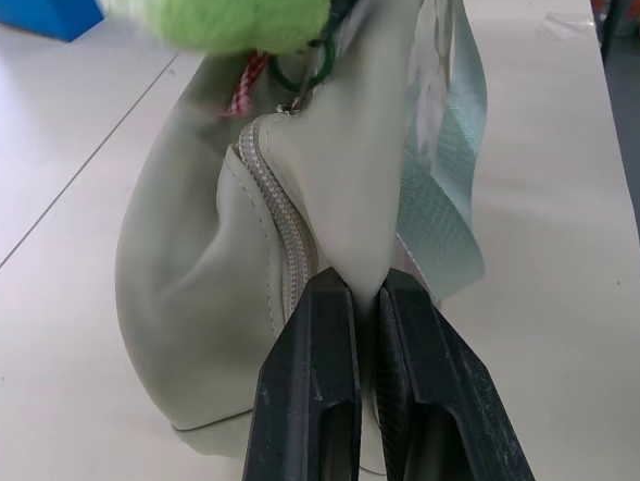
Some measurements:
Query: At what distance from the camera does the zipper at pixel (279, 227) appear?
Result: 10.0 centimeters
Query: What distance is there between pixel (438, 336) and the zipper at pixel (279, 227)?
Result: 4.6 centimeters
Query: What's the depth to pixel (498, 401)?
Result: 6.2 centimeters
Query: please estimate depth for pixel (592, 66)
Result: 36.7 centimeters
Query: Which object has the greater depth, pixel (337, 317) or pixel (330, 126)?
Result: Pixel (330, 126)
